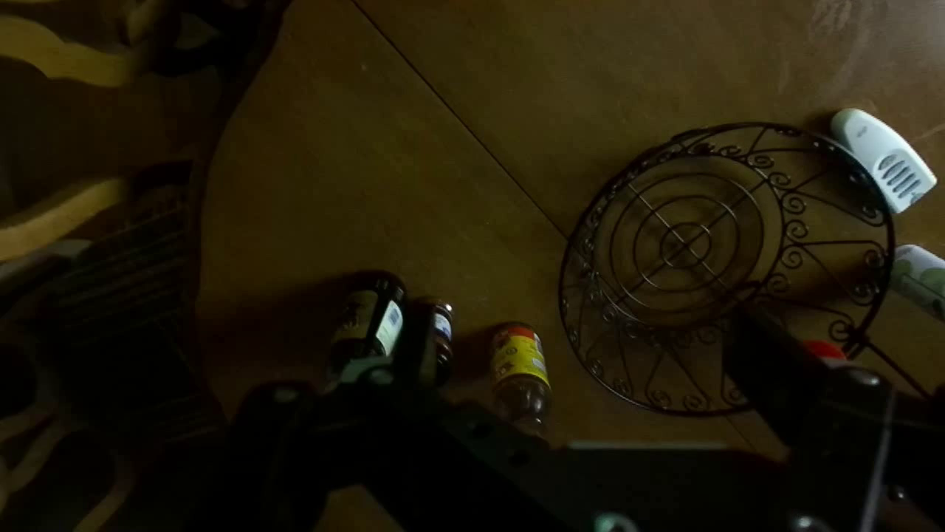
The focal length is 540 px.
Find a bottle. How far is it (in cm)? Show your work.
Position in the image: (520, 374)
Edges: (492, 383), (547, 377)
Apparent size = √((547 - 492)² + (383 - 377)²) = 55 px
Real size ≈ 5.6 cm
Distance = focal length × real size / apparent size = 540 × 5.6 / 55 = 55.0 cm
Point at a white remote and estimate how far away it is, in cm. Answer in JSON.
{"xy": [901, 172], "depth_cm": 54.4}
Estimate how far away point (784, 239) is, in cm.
58.1
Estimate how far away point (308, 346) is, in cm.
65.3
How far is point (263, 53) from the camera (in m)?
0.514
